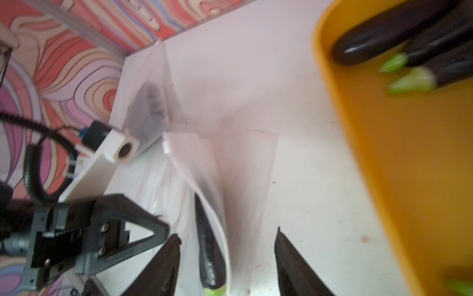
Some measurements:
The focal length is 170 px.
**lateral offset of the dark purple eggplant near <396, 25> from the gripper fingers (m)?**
Looks like 0.189 metres to the right.

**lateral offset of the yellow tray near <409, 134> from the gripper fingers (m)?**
Looks like 0.201 metres to the right.

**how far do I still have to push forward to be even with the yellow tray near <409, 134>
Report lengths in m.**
The yellow tray near <409, 134> is 0.111 metres ahead.

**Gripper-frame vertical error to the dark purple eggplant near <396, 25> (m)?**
Go 0.120 metres up.

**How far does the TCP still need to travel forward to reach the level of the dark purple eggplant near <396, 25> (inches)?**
Close to 6.5 inches.

